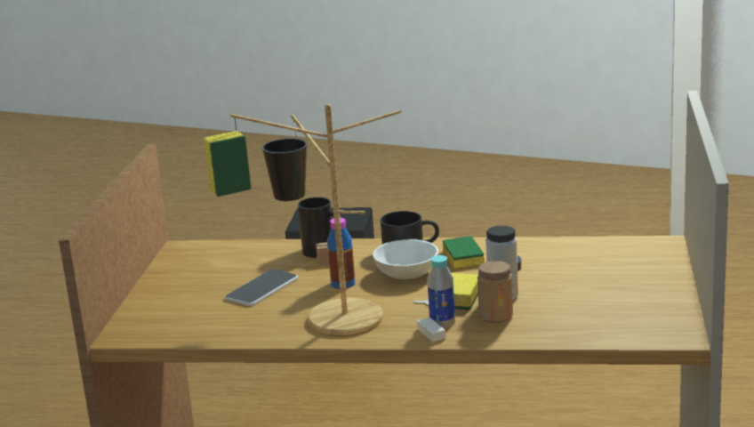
the sponge @ x=227, y=163 z distance from camera: 2.25m.
depth of the jar @ x=494, y=292: 2.42m.
depth to the bowl @ x=405, y=258: 2.73m.
estimated depth of the block @ x=431, y=329: 2.40m.
point x=493, y=322 depth (from camera): 2.45m.
the jar @ x=494, y=292 to the bowl @ x=405, y=258 dist: 0.35m.
depth separation point x=501, y=280 to point x=469, y=231: 2.81m.
point x=136, y=192 vs point x=181, y=190 farther: Point x=181, y=190.
